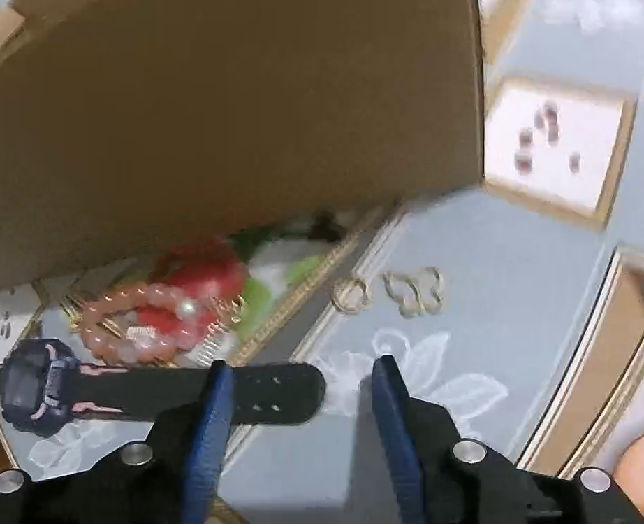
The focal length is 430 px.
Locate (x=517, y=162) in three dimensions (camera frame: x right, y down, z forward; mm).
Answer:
(76, -39, 154)

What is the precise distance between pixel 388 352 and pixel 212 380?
0.185 ft

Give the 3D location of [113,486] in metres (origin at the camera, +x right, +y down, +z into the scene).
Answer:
(-0.038, 0.041, 0.065)

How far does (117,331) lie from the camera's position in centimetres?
17.0

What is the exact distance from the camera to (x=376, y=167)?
0.482 ft

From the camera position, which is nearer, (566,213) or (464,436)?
(464,436)

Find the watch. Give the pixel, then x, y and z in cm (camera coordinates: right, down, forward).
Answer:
(42, 382), at (-11.9, 5.1, 15.3)

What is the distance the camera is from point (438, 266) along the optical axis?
0.475 feet

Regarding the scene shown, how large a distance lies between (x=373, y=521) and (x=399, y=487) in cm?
3.7

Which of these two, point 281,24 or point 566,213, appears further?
point 566,213

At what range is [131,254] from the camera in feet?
0.618

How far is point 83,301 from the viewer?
19.0 cm

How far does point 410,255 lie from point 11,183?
15.6cm

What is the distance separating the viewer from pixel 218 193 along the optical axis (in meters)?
0.155

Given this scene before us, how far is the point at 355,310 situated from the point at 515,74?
135 mm

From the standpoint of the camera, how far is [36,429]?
5.98 inches

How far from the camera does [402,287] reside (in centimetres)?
14.5

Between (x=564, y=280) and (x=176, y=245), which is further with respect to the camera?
(x=176, y=245)
